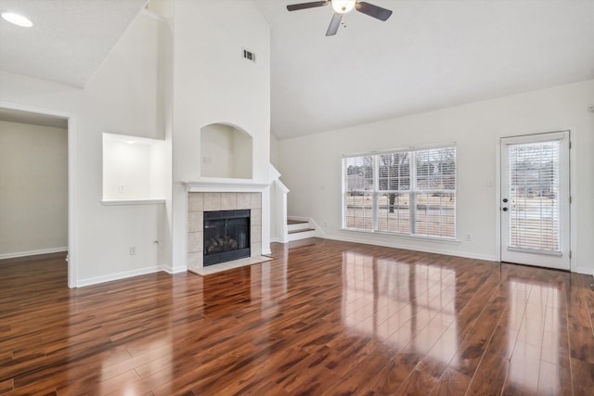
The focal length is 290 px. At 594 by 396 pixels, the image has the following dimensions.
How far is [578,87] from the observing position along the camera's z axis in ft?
14.0

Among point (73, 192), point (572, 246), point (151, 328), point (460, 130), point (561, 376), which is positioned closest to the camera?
point (561, 376)

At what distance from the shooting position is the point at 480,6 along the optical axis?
12.1 ft

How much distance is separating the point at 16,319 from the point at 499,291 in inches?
204

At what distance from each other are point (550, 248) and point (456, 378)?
3987 mm

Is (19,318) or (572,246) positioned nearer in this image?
(19,318)

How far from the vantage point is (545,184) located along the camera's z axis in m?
4.51

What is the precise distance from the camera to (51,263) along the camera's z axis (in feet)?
15.3

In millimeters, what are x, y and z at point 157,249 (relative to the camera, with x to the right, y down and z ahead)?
(-2161, 804, 4418)

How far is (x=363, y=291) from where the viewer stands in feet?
11.3

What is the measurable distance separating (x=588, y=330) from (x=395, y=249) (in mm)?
3514

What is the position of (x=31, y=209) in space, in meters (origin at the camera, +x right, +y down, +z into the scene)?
(-4.88, 0.20, 5.24)

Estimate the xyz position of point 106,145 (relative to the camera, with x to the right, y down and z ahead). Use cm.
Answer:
(-287, -80, 430)

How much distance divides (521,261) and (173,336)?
5291 millimetres

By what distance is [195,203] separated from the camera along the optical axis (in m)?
4.44

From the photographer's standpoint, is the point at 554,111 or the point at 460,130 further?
the point at 460,130

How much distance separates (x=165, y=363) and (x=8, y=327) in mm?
1728

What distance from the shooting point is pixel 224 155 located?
561 cm

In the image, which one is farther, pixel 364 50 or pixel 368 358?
pixel 364 50

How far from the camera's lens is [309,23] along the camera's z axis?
484 centimetres

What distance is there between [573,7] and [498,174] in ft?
7.83

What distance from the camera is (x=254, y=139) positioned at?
5238 mm

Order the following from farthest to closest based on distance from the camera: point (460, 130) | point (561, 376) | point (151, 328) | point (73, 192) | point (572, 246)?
point (460, 130)
point (572, 246)
point (73, 192)
point (151, 328)
point (561, 376)
